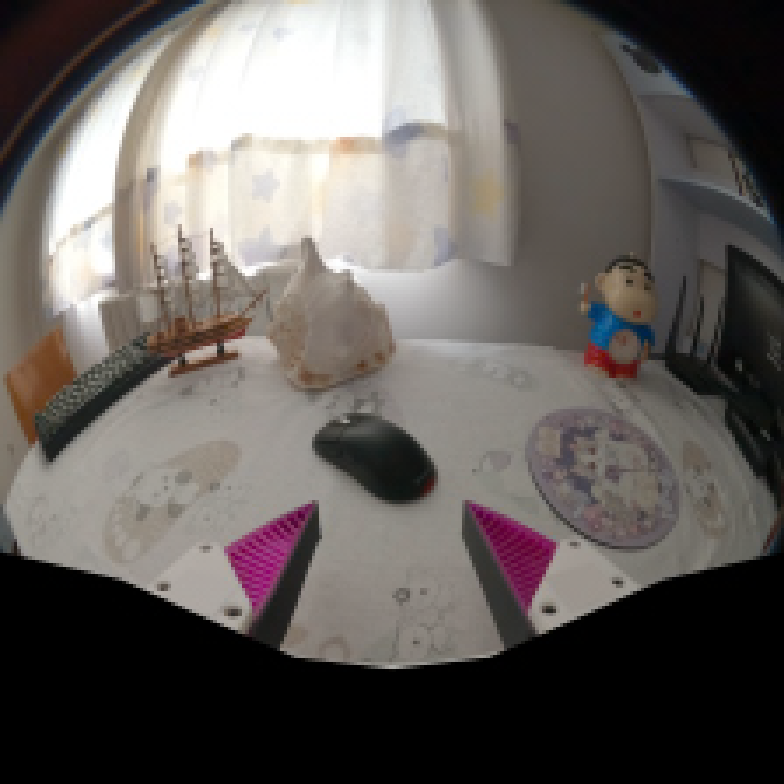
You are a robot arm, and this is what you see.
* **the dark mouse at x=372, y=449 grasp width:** 5.6 cm
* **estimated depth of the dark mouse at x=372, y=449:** 26.4 cm
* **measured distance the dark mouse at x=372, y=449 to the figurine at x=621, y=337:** 45.4 cm
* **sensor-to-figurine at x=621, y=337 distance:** 40.7 cm
